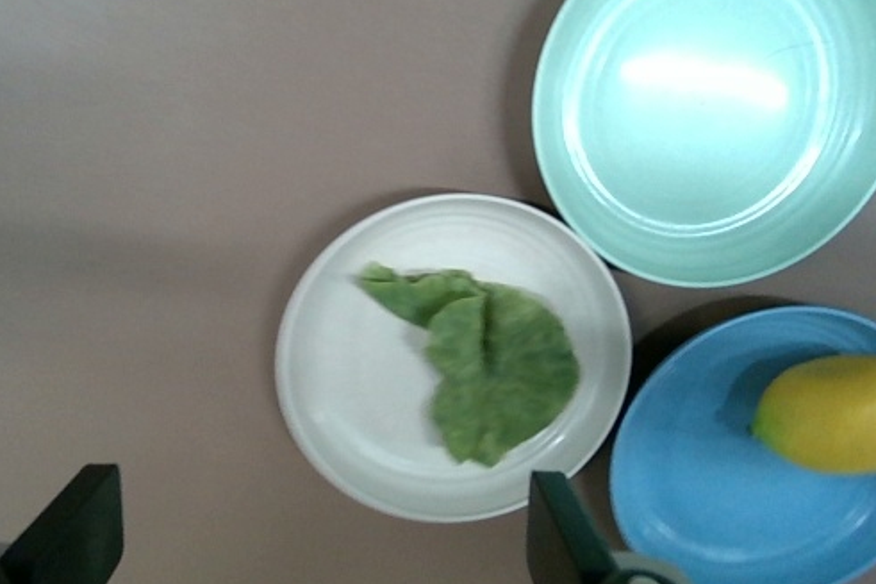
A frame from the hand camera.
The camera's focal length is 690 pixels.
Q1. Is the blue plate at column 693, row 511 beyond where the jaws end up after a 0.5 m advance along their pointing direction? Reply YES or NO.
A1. NO

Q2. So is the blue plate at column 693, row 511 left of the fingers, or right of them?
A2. right

